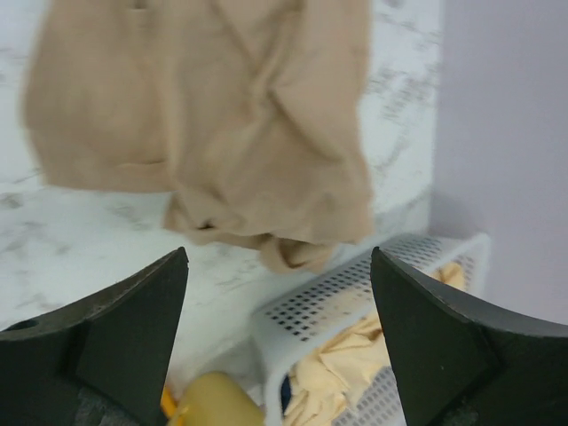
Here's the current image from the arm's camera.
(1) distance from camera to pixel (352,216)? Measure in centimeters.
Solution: ~30.3 cm
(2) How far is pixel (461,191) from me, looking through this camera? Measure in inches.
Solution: ~18.8 in
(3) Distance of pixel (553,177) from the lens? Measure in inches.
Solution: ~14.8 in
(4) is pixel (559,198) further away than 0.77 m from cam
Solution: Nope
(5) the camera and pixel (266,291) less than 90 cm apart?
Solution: Yep
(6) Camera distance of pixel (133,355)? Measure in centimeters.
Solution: ~9.8 cm
